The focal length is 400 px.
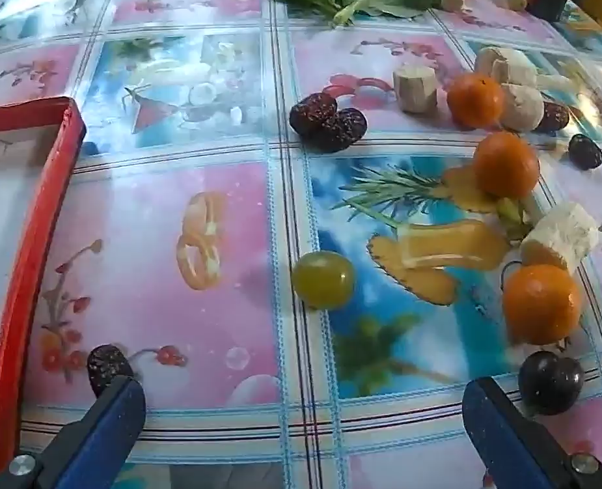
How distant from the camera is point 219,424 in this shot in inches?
5.26

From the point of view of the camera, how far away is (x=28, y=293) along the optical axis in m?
0.138

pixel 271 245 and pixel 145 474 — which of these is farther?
pixel 271 245

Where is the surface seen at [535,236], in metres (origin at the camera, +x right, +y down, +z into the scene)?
(0.106, -0.005, 0.160)

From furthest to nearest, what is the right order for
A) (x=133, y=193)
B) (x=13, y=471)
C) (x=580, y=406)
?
(x=133, y=193), (x=580, y=406), (x=13, y=471)

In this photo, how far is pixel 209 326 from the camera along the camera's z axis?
153mm

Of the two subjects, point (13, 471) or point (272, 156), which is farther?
point (272, 156)

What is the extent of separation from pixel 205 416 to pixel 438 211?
0.137 m

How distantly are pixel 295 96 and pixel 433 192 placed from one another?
9.7 cm

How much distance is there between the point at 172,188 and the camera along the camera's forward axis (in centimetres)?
18.7

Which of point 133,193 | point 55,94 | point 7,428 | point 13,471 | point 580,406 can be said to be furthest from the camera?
point 55,94

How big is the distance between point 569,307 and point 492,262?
0.045 meters

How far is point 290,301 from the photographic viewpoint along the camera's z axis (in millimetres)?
160

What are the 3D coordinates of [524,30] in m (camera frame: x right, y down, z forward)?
(0.211, -0.207, 0.299)

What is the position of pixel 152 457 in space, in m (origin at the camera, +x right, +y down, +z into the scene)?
(-0.055, 0.078, 0.126)

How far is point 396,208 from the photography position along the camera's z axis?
0.184 m

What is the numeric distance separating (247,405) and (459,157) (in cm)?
16.3

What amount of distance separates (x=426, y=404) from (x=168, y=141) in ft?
0.582

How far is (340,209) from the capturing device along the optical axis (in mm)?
183

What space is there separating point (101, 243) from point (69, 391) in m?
0.069

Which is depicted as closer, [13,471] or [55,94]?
[13,471]

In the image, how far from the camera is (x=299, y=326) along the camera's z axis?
154mm

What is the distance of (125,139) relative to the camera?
0.203 meters
